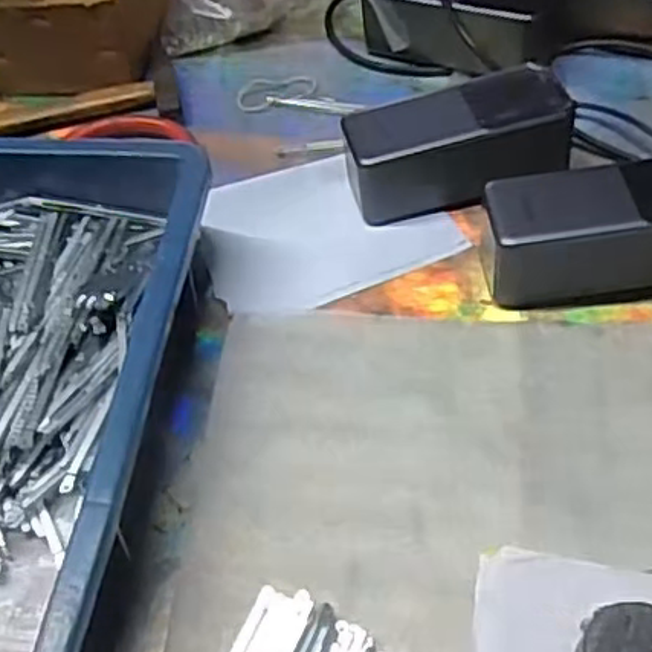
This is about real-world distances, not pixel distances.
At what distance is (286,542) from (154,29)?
0.396m

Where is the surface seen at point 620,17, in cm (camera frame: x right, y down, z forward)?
(19.3, -20.2, 57.5)

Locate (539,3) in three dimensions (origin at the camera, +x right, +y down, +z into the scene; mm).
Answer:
(140, -210, 572)

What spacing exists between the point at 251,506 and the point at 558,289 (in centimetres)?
19.7

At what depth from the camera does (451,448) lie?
1.400ft

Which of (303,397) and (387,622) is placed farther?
(303,397)

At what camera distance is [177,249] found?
0.419 meters

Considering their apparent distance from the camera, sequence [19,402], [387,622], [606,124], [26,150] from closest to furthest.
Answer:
[387,622] → [19,402] → [26,150] → [606,124]

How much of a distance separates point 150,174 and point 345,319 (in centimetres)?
13.5

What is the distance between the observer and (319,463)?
16.84 inches

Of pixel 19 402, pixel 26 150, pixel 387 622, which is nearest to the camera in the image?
pixel 387 622

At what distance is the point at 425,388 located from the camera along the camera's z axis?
447 millimetres

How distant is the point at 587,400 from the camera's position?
0.438 metres

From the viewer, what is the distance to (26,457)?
412 millimetres

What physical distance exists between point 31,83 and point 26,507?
32.7 cm

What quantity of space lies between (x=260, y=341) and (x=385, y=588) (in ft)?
0.496

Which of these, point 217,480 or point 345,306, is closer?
point 217,480

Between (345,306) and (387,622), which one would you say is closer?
(387,622)

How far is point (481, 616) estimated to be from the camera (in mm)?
315

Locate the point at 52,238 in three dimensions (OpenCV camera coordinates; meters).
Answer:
(-0.152, -0.048, 0.476)

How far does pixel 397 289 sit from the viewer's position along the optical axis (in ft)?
1.607

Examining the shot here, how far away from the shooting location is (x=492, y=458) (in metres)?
0.422

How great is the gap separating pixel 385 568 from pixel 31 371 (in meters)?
0.198
